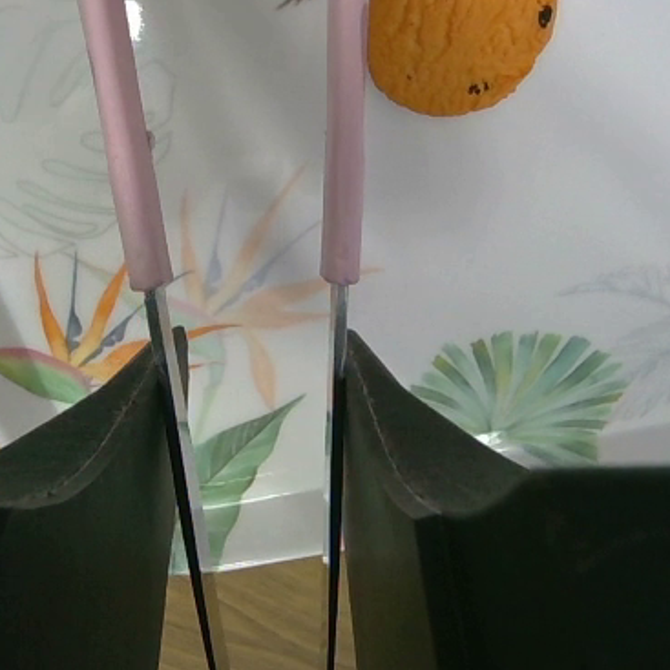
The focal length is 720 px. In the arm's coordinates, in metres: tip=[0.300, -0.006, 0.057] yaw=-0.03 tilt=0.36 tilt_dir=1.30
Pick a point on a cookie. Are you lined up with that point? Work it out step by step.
Cookie: at (462, 8)
Going straight down, the gripper lands at: (250, 253)
Error right in the image: about 0.045 m
Error up in the image: about 0.061 m
Image right, in the arm's axes = (cos(yaw), sin(yaw)) = (cos(-0.03), sin(-0.03)) = (1.000, -0.030)
Image up, in the arm's axes = (-sin(yaw), cos(yaw)) = (0.030, 1.000)
Move = error right * image right + error up * image up = 0.045 * (1.000, -0.030) + 0.061 * (0.030, 1.000) = (0.047, 0.060) m
Goal = tip + move = (0.300, -0.006) + (0.047, 0.060) = (0.347, 0.054) m
Distance to move = sqrt(0.047^2 + 0.060^2) = 0.076 m
Lined up (within 0.02 m)? 0.076 >= 0.02, so no
